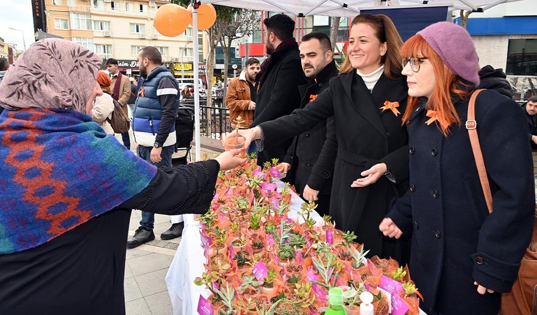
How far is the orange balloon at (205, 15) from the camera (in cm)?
548.8
